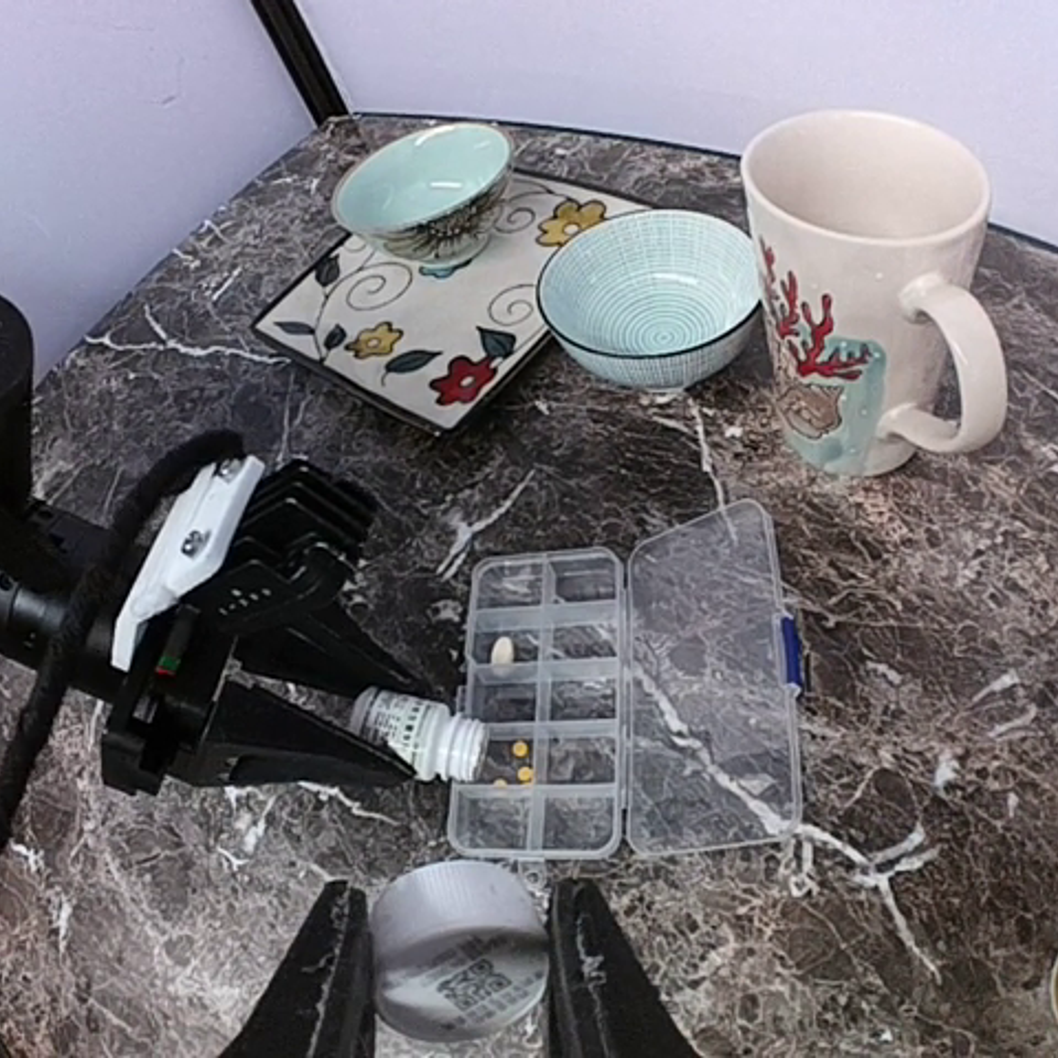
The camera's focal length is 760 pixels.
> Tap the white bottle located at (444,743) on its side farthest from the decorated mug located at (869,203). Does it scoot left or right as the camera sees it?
right
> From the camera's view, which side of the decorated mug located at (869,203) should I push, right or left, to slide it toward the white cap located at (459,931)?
right
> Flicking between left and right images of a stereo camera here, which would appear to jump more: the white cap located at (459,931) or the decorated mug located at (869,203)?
the white cap
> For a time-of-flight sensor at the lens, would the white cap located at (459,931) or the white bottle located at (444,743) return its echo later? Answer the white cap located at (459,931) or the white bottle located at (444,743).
the white bottle
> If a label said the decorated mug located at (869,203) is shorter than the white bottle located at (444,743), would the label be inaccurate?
yes
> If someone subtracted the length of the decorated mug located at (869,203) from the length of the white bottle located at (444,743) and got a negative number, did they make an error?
no
